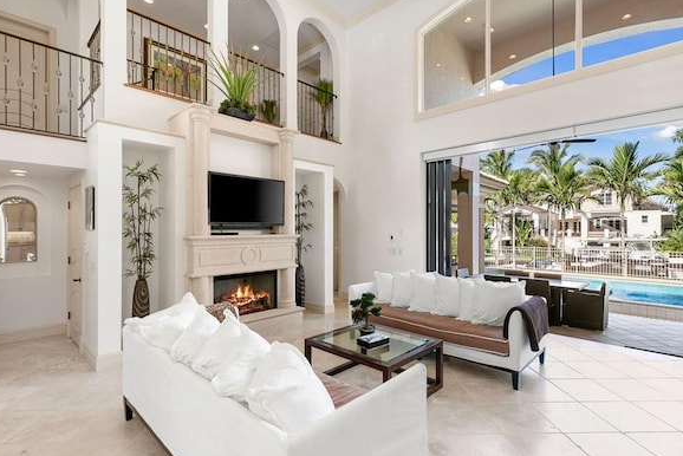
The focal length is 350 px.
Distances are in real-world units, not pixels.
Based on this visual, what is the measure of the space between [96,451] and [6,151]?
319cm

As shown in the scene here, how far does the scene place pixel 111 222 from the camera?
12.0ft

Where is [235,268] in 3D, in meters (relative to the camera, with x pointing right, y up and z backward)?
(-1.43, -0.55, -4.68)

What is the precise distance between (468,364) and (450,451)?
1.60 m

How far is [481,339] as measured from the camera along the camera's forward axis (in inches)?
127

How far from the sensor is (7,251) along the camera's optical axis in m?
4.40

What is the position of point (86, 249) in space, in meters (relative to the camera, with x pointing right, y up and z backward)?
(-2.89, -0.25, -3.95)

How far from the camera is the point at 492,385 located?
3144mm

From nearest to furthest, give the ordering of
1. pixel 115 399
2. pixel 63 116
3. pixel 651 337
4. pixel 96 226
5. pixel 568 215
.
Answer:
pixel 115 399
pixel 96 226
pixel 651 337
pixel 63 116
pixel 568 215

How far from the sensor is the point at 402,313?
3987 millimetres

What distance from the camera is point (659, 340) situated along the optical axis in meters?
4.50

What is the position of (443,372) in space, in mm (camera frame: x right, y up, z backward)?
(1009, -1428, -3406)

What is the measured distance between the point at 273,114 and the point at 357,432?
6.06 meters

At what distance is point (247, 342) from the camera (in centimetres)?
173

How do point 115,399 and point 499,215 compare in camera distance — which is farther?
point 499,215

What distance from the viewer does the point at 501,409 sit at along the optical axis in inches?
107

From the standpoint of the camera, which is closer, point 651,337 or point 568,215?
point 651,337

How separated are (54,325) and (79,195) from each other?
1.88 m

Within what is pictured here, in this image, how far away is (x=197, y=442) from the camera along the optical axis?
169 cm

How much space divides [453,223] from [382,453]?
17.7ft

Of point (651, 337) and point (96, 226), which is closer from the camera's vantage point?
point (96, 226)

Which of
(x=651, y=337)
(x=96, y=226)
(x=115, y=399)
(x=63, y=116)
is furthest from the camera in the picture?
(x=63, y=116)

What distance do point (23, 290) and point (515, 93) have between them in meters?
7.12
